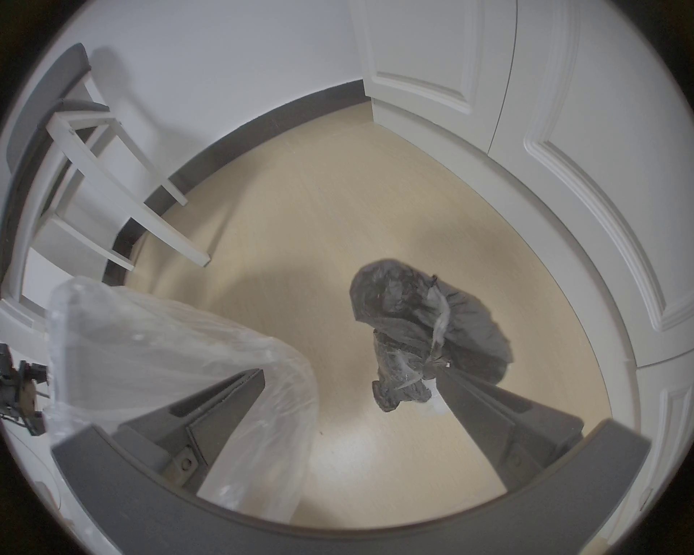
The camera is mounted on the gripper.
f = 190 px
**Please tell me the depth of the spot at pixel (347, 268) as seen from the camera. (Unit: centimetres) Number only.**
28.4

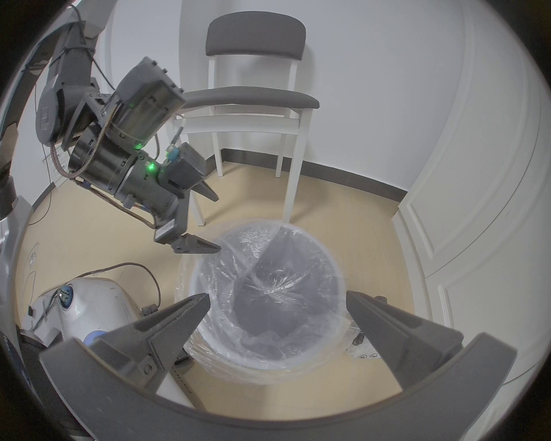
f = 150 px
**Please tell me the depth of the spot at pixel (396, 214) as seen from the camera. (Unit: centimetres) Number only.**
65.5

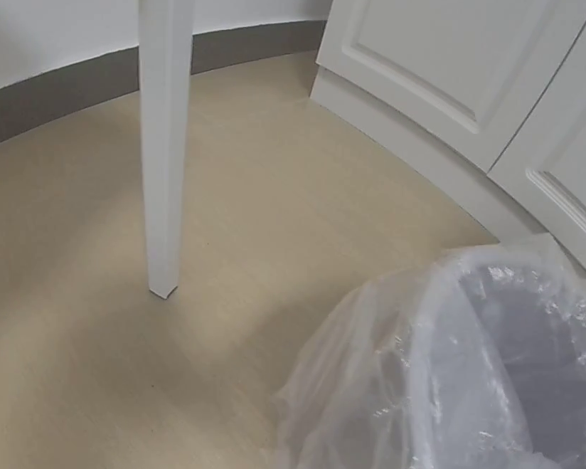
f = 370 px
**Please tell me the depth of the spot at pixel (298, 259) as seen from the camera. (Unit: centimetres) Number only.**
50.3

